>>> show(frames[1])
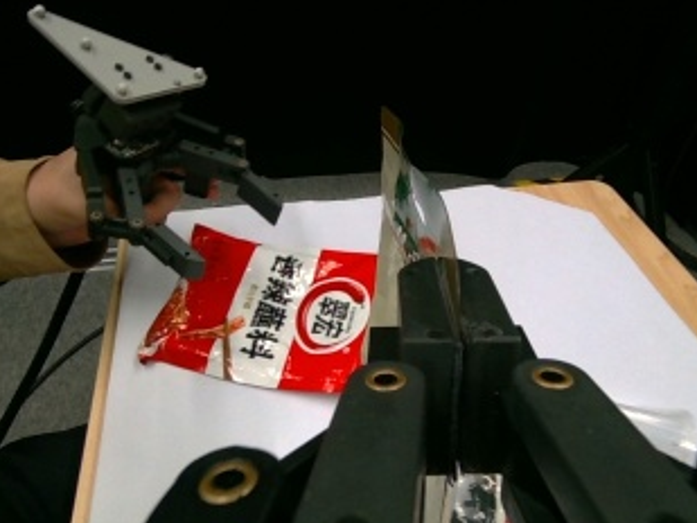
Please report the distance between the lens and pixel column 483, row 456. 8.0 cm.
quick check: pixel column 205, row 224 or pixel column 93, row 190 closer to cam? Pixel column 93, row 190.
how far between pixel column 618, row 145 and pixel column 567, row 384 163.3 cm.
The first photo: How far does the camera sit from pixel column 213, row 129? 36.6 cm.
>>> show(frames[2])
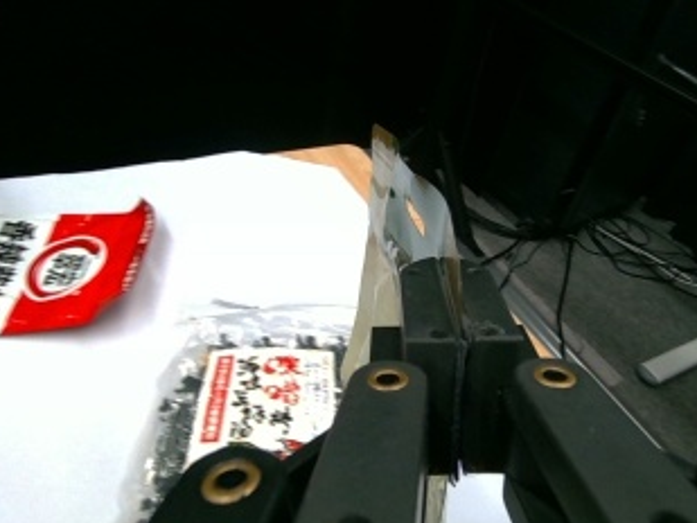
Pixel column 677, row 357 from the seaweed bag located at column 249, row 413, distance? 146.8 cm.
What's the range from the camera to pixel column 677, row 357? 136.9 cm.
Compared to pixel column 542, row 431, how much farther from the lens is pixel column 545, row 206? 159.9 cm.
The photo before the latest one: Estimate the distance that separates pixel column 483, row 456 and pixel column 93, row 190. 30.9 cm.
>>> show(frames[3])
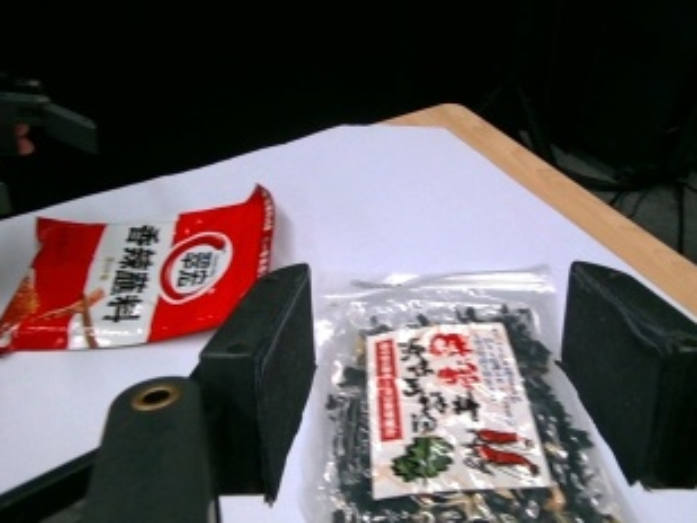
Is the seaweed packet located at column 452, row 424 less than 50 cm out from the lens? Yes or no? Yes.
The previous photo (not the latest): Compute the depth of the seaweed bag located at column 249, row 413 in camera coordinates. 36.9 cm.
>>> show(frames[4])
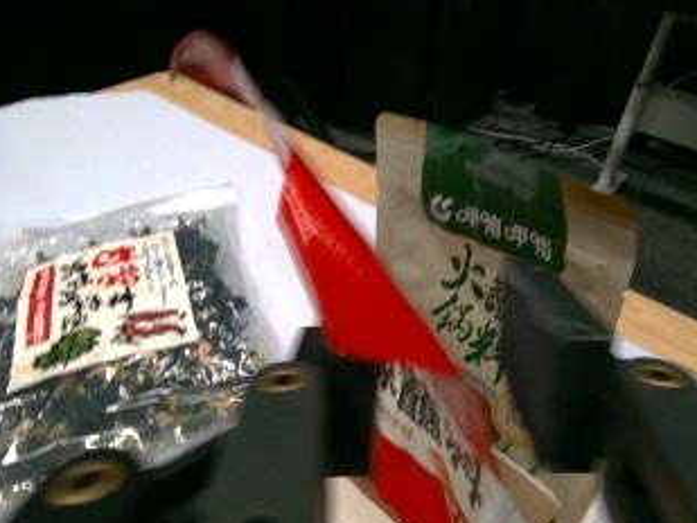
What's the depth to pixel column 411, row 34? 150.6 cm.
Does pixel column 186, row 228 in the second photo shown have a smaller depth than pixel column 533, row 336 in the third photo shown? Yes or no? No.
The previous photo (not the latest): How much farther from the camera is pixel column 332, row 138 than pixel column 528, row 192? 10.0 cm.
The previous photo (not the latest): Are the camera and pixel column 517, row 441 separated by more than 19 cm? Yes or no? Yes.
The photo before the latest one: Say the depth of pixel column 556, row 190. 52.1 cm.
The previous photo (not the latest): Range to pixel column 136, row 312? 40.9 cm.
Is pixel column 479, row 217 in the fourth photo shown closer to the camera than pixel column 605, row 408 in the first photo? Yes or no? No.
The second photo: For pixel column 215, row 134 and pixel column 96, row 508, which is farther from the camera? Pixel column 215, row 134.
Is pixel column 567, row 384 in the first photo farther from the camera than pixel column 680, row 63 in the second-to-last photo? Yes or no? No.
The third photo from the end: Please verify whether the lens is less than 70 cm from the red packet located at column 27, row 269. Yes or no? Yes.
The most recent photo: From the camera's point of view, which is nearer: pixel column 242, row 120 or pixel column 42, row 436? Pixel column 42, row 436.
